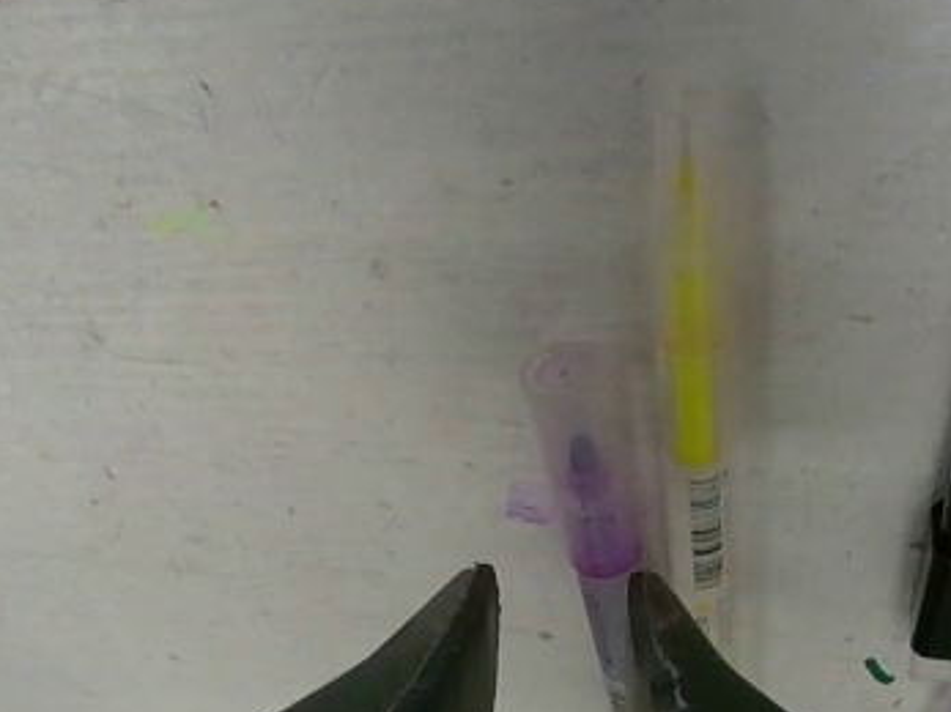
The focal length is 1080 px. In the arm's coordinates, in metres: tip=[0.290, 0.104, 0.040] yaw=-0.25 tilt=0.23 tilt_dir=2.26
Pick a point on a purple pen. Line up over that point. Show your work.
Purple pen: pixel (576, 392)
Where the gripper would land: (594, 476)
Offset right in the picture: about -0.003 m
Offset up in the picture: about 0.014 m
Picture right, in the arm's axes = (cos(yaw), sin(yaw)) = (cos(-0.25), sin(-0.25)) = (0.969, -0.247)
Picture up, in the arm's axes = (-sin(yaw), cos(yaw)) = (0.247, 0.969)
Move = offset right * picture right + offset up * picture up = -0.003 * (0.969, -0.247) + 0.014 * (0.247, 0.969) = (0.001, 0.014) m
New position = tip + move = (0.290, 0.104) + (0.001, 0.014) = (0.291, 0.118) m
Length of the move = sqrt(0.001^2 + 0.014^2) = 0.014 m
Already lined up (within 0.02 m)? 0.014 < 0.02, so yes
